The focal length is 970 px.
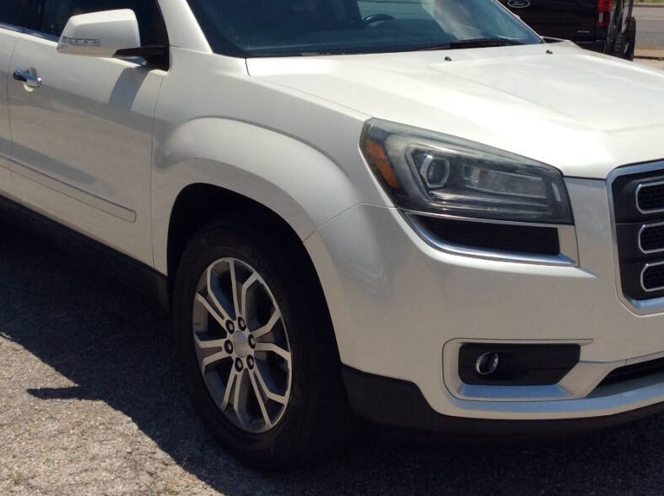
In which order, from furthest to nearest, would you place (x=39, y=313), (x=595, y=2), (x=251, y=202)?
(x=595, y=2)
(x=39, y=313)
(x=251, y=202)

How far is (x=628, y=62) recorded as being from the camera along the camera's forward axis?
394 cm

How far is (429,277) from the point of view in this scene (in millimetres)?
2585

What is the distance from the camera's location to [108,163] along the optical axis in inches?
143

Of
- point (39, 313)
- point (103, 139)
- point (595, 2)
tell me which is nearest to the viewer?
point (103, 139)

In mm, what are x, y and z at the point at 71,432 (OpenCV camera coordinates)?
(-921, 652, 3467)

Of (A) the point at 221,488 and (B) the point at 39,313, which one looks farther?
(B) the point at 39,313

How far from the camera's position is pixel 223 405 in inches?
129

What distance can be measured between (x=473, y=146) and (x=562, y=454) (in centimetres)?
127

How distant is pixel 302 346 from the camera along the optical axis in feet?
9.37

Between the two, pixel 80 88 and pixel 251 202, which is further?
pixel 80 88

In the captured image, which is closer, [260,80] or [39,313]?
[260,80]

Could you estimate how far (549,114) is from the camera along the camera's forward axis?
2851mm

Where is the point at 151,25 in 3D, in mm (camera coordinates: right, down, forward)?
(-657, -810, 3487)

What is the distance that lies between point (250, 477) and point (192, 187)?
3.16 feet

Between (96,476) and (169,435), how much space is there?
352 millimetres

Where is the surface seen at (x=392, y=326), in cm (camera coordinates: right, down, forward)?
(17, 21, 266)

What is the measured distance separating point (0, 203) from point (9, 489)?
1.82 metres

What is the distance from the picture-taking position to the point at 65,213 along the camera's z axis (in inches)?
158

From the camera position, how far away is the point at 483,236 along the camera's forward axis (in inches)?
103

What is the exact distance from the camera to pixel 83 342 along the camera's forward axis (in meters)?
4.29

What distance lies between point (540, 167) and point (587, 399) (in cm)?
67

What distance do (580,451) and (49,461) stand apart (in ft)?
5.90
